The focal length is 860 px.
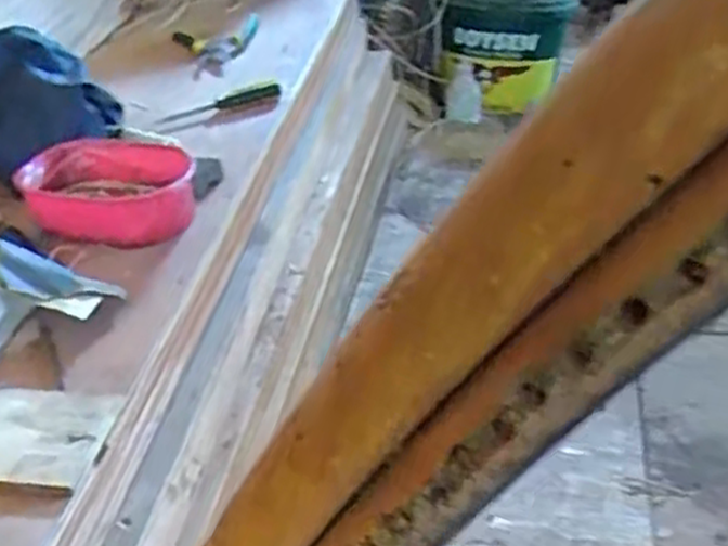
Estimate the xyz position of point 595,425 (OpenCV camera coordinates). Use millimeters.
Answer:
(276, 182, 1040)

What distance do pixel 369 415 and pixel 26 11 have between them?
1.29 meters

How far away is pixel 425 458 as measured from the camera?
0.20 metres

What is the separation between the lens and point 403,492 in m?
0.20

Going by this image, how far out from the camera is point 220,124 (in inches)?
41.73

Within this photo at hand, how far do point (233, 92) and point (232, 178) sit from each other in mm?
219

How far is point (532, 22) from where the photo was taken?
170.2cm

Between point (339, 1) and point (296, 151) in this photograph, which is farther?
point (339, 1)

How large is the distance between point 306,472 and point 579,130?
112 mm

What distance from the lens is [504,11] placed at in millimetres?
1723

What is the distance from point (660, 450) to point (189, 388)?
0.56 metres

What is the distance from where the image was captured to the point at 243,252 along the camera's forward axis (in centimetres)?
90.0

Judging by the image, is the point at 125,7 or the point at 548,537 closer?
the point at 548,537

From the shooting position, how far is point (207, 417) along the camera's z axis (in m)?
0.79

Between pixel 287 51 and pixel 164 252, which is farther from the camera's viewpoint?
pixel 287 51

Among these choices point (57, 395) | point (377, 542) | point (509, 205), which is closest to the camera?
point (509, 205)

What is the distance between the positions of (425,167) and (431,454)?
1.41 meters

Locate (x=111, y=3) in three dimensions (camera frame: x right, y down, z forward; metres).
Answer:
(-0.415, -0.442, 1.393)

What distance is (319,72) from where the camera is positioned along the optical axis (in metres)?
1.20

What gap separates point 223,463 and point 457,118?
1.10 m

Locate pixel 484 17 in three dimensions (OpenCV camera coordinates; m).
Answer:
(0.246, -0.520, 1.764)

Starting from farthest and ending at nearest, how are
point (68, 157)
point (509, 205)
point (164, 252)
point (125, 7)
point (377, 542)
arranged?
point (125, 7) → point (68, 157) → point (164, 252) → point (377, 542) → point (509, 205)

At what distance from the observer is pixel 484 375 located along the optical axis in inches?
7.20
